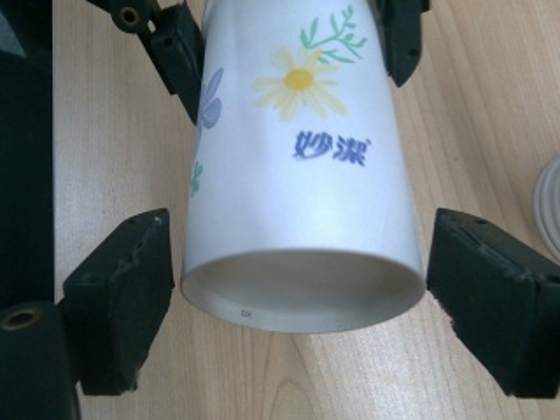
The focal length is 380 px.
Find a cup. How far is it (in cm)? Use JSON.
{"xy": [300, 175], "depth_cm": 8.7}
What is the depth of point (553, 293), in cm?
6.3
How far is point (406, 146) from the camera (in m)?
0.201
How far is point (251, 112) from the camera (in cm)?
9.5
